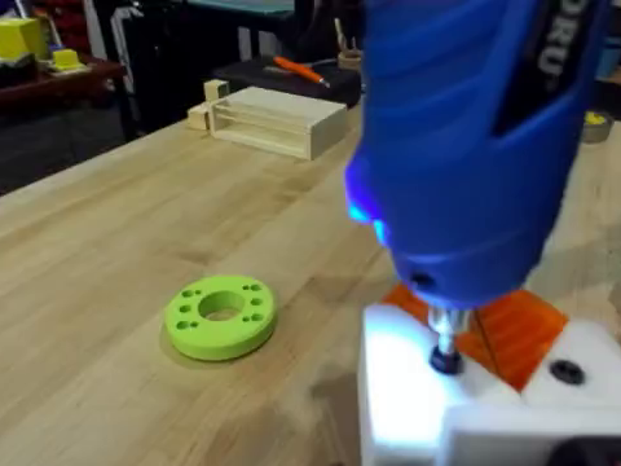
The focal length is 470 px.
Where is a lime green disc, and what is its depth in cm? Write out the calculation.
Pixel: (220, 312)
Edge pixels: (164, 318), (274, 318)
Span in pixels = 274 - 164 = 110 px
Physical span ≈ 8.7 cm
Distance = focal length * physical span / span in pixels = 470 * 8.7 / 110 = 37.2 cm
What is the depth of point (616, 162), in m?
0.692
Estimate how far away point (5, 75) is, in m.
1.266
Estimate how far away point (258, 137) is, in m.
0.715
